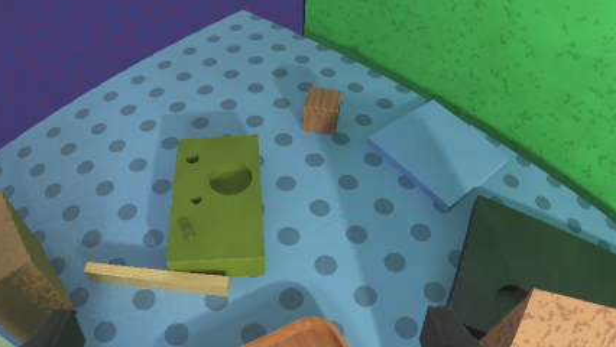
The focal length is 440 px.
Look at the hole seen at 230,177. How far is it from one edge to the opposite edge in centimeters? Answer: 3.6
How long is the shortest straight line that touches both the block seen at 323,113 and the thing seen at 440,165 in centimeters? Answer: 3.1
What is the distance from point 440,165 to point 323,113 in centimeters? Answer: 12.0
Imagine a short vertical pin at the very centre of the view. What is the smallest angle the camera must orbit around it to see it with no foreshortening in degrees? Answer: 48
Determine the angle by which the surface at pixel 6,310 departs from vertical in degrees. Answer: 0
